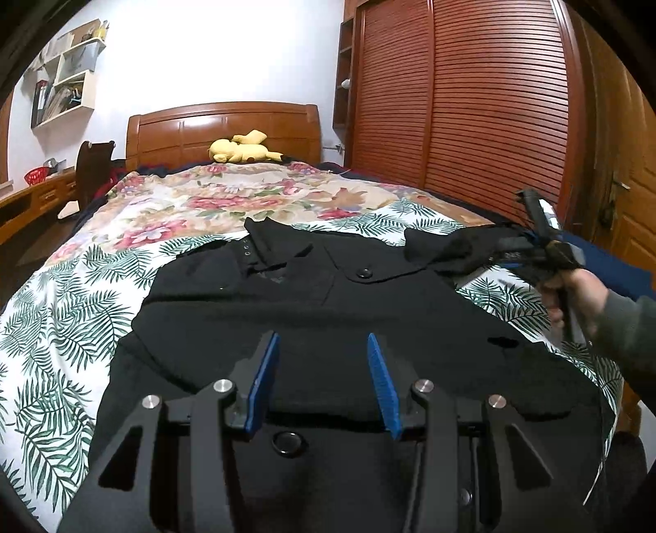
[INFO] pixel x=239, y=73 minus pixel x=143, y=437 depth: 1323 millimetres
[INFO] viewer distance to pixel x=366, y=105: 1371 millimetres
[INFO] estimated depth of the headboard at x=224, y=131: 1460 millimetres
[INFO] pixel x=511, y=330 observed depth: 256 millimetres
